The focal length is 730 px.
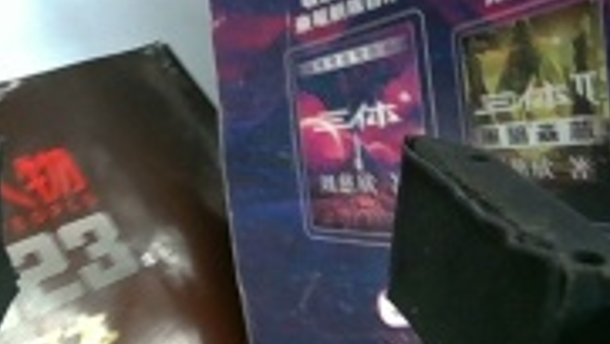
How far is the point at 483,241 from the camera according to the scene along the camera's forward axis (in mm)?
88

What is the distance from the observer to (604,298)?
0.256 ft

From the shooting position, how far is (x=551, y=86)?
218mm

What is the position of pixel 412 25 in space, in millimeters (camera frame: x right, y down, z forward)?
(30, -43, 223)

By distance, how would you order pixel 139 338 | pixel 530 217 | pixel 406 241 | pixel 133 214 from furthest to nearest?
pixel 133 214 → pixel 139 338 → pixel 406 241 → pixel 530 217

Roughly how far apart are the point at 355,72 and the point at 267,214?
51mm

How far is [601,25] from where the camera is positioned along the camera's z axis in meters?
0.213

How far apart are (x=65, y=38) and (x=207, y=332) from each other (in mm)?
127

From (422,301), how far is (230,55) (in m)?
0.150

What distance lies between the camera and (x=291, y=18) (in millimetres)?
231

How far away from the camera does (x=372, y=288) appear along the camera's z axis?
0.220 m

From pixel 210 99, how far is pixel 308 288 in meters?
0.095

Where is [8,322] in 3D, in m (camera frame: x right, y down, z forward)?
(-0.080, 0.041, 0.189)

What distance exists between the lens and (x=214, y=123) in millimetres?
270

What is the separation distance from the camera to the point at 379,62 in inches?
8.90

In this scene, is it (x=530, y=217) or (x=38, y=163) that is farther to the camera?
(x=38, y=163)

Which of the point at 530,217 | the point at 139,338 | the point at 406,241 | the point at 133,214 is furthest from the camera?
the point at 133,214

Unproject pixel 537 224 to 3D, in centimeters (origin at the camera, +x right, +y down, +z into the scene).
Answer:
(2.4, 0.5, 8.5)

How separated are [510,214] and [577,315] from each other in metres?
0.014

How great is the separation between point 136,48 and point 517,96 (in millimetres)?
135

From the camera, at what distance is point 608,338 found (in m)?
0.079

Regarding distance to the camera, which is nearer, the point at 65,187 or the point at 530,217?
the point at 530,217
